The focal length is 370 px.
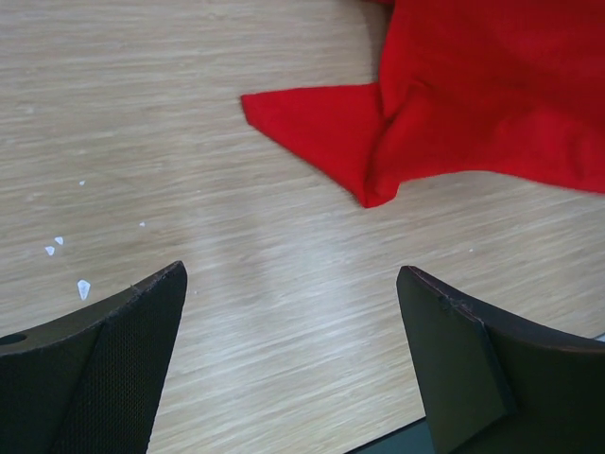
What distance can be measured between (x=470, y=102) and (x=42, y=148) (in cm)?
41.9

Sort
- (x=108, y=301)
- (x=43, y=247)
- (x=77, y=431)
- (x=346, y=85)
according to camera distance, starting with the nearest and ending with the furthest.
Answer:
(x=77, y=431)
(x=108, y=301)
(x=43, y=247)
(x=346, y=85)

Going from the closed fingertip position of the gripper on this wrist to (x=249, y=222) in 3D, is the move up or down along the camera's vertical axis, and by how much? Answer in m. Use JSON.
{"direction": "up", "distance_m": 0.024}

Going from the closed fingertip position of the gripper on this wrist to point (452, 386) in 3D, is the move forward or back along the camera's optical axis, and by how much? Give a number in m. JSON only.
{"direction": "back", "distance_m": 0.050}

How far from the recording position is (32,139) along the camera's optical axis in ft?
0.999

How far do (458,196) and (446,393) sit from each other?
37.6 cm

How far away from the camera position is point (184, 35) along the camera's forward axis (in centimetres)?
35.1

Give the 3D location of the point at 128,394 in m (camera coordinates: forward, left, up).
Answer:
(0.097, 0.046, -0.044)

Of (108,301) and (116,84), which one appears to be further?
(116,84)

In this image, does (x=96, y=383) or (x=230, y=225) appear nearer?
(x=96, y=383)

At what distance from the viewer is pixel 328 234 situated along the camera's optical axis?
0.383 meters

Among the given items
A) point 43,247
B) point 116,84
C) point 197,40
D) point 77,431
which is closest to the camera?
point 77,431

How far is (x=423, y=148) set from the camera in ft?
1.311

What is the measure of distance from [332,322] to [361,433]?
0.120m

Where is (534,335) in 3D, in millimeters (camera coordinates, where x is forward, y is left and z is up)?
(78, -49, -23)

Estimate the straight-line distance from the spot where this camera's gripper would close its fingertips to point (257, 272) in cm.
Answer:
21.3

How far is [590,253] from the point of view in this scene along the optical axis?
507mm

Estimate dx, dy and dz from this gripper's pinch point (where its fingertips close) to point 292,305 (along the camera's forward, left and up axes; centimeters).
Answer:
(21.7, 0.7, -5.7)

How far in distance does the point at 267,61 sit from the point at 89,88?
0.168 m

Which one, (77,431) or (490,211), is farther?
(490,211)

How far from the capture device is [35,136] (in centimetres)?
30.5

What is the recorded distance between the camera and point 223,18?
364mm

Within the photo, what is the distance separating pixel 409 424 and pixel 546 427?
1.263 ft

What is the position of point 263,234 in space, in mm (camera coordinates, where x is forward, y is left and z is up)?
(361, 39, -5)

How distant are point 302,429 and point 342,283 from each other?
148 mm

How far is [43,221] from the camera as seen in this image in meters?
0.303

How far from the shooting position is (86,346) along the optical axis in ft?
0.255
